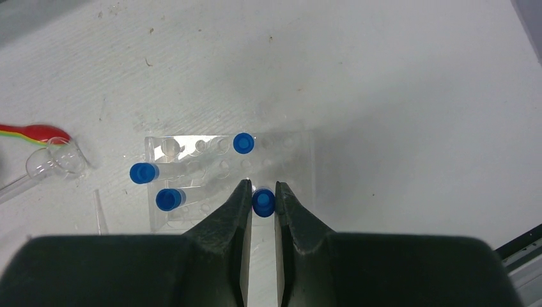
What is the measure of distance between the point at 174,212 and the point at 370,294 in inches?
9.64

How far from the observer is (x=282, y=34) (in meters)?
0.25

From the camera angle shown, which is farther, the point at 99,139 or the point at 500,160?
the point at 500,160

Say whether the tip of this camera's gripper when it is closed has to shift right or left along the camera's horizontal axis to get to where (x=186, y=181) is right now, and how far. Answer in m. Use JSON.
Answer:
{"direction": "left", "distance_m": 0.072}

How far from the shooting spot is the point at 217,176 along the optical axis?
0.25 metres

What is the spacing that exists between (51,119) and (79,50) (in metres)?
0.07

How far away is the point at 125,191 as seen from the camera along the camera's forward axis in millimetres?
248

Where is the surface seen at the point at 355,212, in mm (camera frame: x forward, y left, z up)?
(260, -81, -55)

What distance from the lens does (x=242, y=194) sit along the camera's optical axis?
0.12 m

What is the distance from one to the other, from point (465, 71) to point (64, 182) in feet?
1.26

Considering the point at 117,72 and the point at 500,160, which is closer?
the point at 117,72

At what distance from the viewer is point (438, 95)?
26.0 cm

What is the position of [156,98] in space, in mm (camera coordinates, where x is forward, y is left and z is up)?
(246, 100, 49)

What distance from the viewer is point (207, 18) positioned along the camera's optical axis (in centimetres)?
24.6

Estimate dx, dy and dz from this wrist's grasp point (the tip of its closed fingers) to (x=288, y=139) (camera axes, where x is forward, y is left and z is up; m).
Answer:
(0.105, -0.021, 0.030)

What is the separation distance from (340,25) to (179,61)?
0.493ft

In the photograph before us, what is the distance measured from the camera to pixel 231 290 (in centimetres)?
6.0

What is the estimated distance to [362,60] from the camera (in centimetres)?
25.5

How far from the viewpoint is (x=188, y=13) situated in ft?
0.81

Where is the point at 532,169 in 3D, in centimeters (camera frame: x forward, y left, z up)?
(26.8, -25.8, -1.6)

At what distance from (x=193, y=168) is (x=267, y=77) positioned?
10.6 cm

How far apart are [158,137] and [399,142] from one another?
22.2cm

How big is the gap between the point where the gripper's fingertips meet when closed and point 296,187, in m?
0.11

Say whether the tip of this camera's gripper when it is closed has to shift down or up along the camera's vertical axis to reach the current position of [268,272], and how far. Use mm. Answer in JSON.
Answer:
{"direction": "down", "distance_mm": 93}
